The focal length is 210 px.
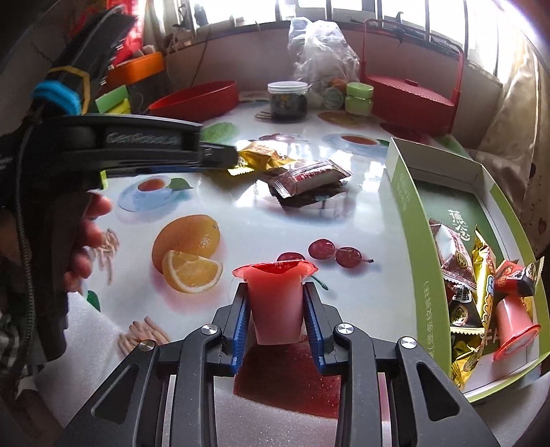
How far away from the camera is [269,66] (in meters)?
0.468

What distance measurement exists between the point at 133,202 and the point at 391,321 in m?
0.285

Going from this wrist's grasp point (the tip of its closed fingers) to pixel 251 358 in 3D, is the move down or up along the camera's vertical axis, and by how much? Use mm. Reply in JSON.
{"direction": "down", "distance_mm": 37}

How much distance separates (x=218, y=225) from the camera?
0.582 ft

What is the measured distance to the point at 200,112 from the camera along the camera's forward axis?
35.0 cm

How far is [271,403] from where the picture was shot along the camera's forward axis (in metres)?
0.091

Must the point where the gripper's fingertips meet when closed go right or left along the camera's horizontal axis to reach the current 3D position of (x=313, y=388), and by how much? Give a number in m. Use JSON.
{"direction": "right", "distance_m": 0.021}

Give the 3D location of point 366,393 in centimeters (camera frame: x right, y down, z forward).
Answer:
(2.6, 4.5, 4.3)

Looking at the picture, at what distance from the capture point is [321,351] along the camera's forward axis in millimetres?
69

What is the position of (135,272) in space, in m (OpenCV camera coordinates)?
(-0.120, 0.033, 0.153)

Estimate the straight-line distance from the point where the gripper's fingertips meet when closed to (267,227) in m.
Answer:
0.060

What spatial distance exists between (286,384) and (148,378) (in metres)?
0.080

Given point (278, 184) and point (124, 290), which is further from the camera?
point (278, 184)

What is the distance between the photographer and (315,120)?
1.032 ft

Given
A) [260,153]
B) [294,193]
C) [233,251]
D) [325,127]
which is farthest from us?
[325,127]

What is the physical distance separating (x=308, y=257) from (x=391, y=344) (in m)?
0.090

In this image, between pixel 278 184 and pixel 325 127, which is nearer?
pixel 278 184

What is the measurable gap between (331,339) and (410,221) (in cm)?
12.4

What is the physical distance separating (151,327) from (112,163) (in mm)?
116

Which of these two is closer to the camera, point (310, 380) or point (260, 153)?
point (310, 380)

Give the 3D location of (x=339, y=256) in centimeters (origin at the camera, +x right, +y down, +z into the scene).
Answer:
(4.8, 1.6, 14.9)

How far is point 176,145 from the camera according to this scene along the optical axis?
82 millimetres

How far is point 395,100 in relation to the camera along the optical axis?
284 mm

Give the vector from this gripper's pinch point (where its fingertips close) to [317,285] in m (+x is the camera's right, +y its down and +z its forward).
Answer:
(0.028, -0.002, 0.007)

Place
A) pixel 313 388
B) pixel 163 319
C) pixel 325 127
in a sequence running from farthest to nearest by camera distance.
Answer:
pixel 325 127 > pixel 163 319 > pixel 313 388

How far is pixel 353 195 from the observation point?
189mm

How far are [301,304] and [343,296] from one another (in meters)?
0.038
